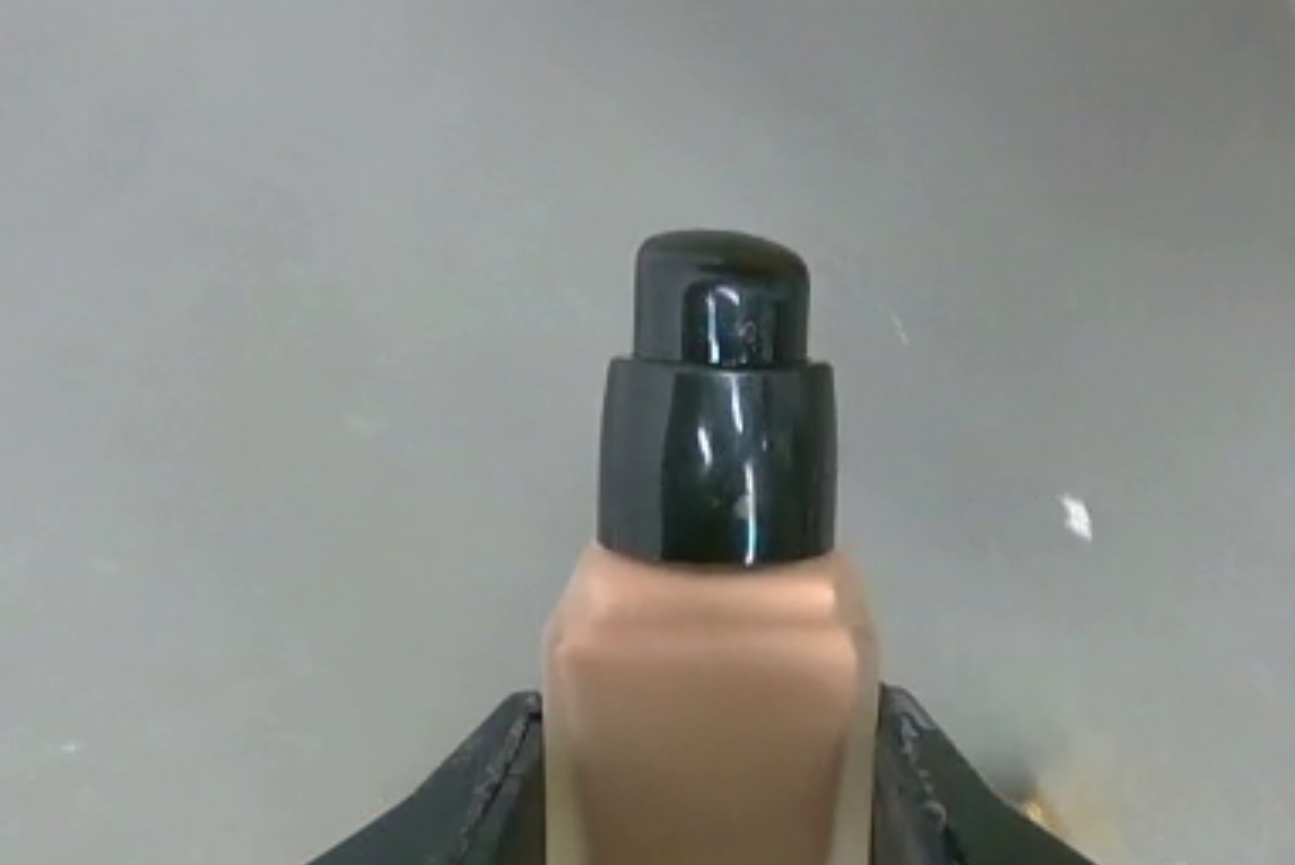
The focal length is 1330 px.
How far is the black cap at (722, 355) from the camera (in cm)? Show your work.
Physical size ≈ 3.2 cm
Endpoints: (713, 565), (728, 236)
Size in the image = √((728 - 713)² + (565 - 236)²) = 329 px
Depth = focal length × physical size / size in the image = 1330 × 3.2 / 329 = 12.9 cm
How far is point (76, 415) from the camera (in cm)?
32.7
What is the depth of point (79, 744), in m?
0.324
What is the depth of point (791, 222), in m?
0.278
